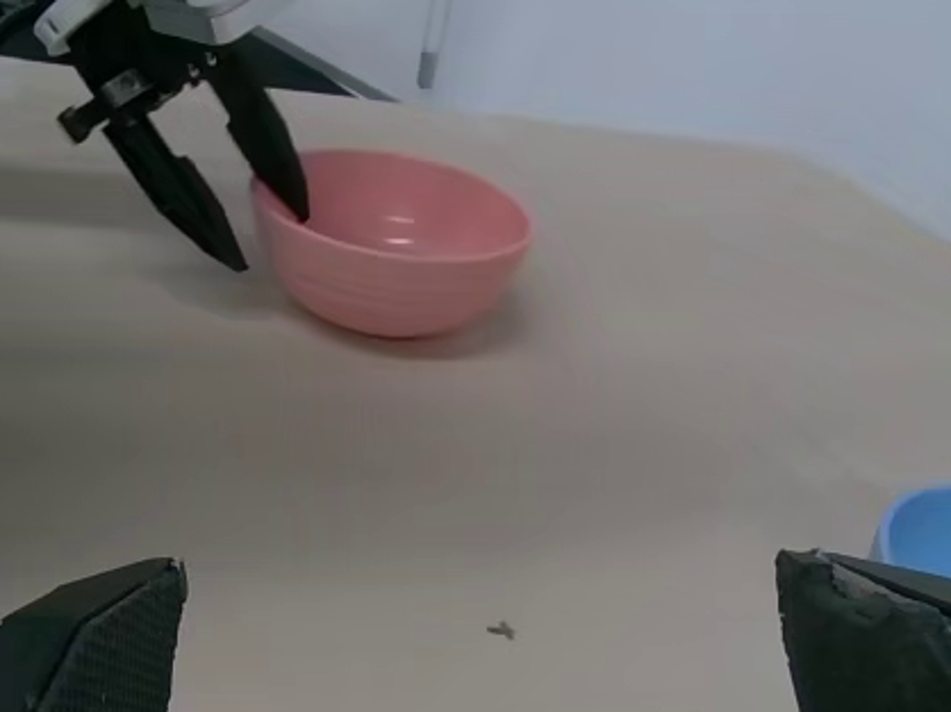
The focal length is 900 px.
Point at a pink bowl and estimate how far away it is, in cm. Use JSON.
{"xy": [371, 283], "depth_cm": 36.5}
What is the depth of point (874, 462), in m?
0.410
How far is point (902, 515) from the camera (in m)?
0.272
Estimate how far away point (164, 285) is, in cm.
40.4
